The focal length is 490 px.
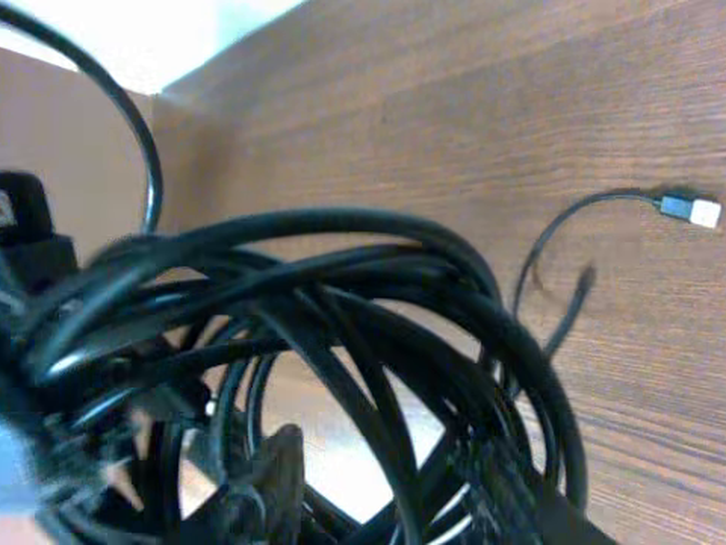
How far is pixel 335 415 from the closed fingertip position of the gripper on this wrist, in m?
0.39

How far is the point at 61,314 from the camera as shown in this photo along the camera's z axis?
80mm

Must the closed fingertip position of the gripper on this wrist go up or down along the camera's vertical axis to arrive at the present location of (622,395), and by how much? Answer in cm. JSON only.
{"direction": "down", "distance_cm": 3.8}

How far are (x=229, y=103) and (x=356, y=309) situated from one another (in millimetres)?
682

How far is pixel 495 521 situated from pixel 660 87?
0.30m

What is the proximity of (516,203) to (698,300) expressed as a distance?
13.2 cm

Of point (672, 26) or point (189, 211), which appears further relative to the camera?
point (189, 211)

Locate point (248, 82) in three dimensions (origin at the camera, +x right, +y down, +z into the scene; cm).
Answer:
(-15.2, -25.4, 66.5)

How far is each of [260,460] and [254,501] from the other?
0.43 inches

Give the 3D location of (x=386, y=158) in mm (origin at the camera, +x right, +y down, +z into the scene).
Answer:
(22, -105, 450)

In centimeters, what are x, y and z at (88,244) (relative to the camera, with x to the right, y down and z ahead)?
(-46.8, -4.8, 86.5)

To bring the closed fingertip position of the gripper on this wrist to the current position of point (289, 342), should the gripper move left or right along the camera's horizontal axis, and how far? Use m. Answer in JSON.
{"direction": "left", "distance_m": 0.019}

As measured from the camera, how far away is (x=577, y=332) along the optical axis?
0.30 m

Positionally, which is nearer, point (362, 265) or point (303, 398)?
point (362, 265)

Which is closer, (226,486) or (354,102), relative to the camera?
(226,486)

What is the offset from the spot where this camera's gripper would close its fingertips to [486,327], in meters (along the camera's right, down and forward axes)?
(0.019, -0.023, 0.004)

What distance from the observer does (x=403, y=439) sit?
0.09 m

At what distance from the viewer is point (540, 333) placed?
32.0cm

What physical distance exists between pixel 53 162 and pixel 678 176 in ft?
2.94

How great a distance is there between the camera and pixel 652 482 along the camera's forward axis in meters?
0.26

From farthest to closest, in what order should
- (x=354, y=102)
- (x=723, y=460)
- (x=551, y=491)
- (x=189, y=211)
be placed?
(x=189, y=211), (x=354, y=102), (x=723, y=460), (x=551, y=491)

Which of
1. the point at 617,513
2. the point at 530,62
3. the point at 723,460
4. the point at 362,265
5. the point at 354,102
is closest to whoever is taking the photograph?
the point at 362,265

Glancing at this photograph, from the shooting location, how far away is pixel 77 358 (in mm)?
78

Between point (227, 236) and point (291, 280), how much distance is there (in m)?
0.01

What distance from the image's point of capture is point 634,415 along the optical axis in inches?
10.71

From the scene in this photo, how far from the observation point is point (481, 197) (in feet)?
1.20

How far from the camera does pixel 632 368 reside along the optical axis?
0.28 m
